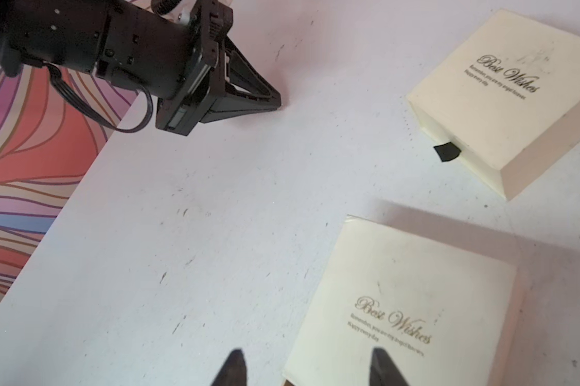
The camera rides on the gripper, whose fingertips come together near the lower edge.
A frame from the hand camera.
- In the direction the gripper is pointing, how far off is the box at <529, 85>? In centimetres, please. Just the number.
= 12.6
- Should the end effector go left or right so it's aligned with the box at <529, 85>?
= right
